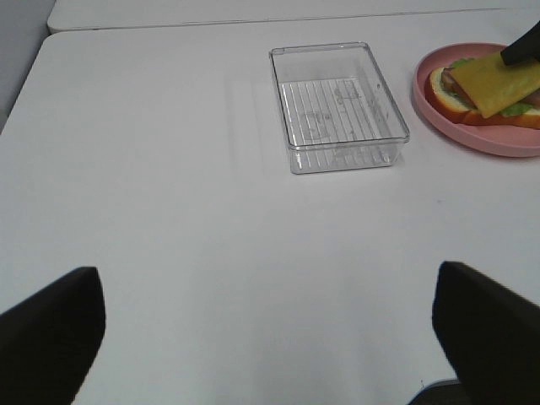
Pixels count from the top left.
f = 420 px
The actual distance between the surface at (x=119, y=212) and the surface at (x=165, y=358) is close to 0.166 m.
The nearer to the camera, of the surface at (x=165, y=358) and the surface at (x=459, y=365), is the surface at (x=459, y=365).
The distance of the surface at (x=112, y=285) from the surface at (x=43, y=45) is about 0.450 m.
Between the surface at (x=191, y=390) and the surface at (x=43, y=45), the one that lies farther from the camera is the surface at (x=43, y=45).
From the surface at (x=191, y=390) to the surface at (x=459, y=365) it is 0.273 m.
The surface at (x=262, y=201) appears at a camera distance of 0.454 m.
